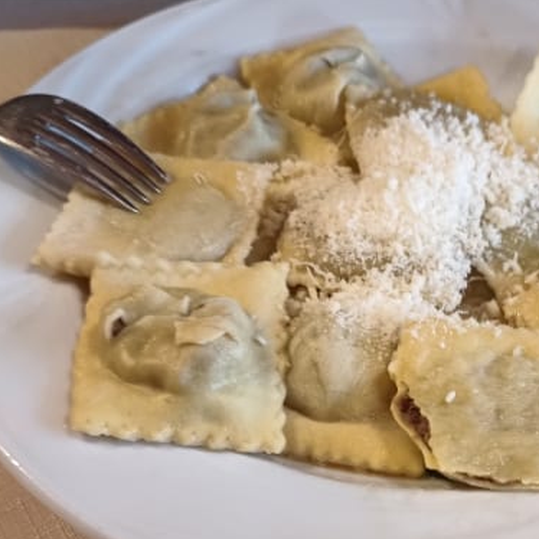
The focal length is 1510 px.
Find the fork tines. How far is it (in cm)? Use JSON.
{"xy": [91, 150], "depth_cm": 48.2}
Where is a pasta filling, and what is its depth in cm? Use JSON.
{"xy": [180, 340], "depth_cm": 44.4}
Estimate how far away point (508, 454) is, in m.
0.44
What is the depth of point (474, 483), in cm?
43.8
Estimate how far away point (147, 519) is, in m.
0.40
